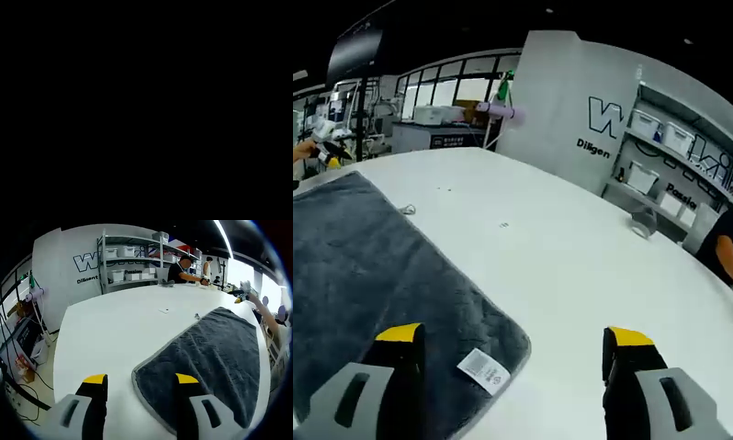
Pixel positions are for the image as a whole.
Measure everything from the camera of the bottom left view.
(1) If I'm looking through this camera, how far away is the table at (114,325) (centimetres)?
Solution: 32.7 cm
(2) Give me the range from the camera to the spot at (122,398). Measure in centimetres.
Solution: 13.4 cm
(3) distance camera the spot at (146,412)
Measure in centimetres.
Solution: 11.3 cm
(4) How far away does the spot at (216,372) sit from the point where this was shot (centimetres)?
Solution: 15.0 cm
(5) What's the camera depth reading for the spot at (90,276) (centimetres)?
Solution: 180.5 cm
(6) Which one is more in the foreground, the spot at (180,385) or the spot at (132,357)?
Solution: The spot at (180,385)
